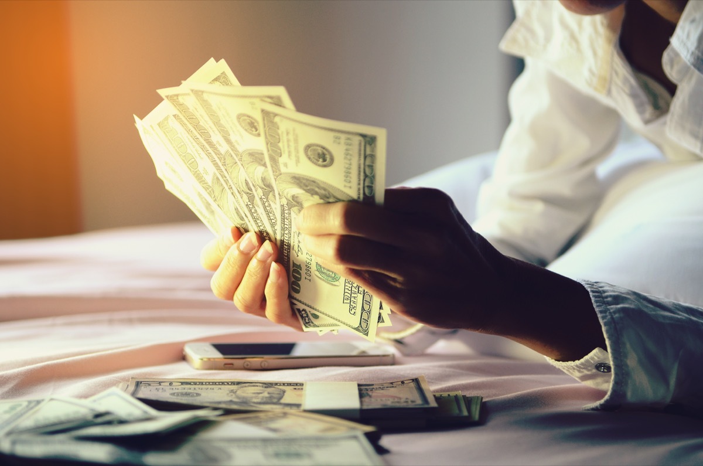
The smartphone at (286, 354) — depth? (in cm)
56.9 cm
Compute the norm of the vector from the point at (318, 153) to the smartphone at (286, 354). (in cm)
15.5 cm
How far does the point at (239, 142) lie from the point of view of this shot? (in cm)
49.2 cm
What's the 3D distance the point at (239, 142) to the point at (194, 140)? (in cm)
3.5 cm
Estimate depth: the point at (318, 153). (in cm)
45.8 cm
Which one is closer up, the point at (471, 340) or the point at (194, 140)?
The point at (194, 140)
